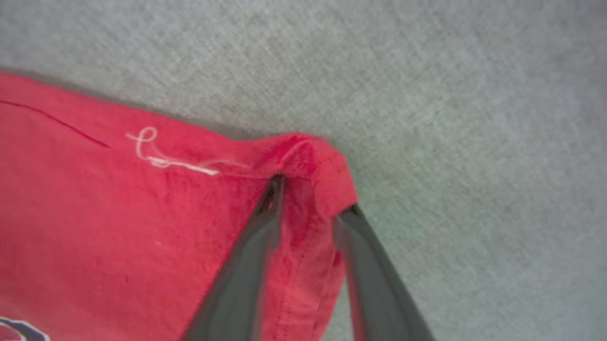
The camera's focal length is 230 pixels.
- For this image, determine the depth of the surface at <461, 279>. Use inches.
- roughly 4.4 in
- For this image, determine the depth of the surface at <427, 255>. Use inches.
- roughly 4.2 in
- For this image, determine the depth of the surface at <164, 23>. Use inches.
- roughly 2.8 in
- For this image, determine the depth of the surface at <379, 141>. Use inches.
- roughly 3.3 in
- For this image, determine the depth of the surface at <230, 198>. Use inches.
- roughly 3.8 in
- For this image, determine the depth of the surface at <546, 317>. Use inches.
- roughly 5.0 in
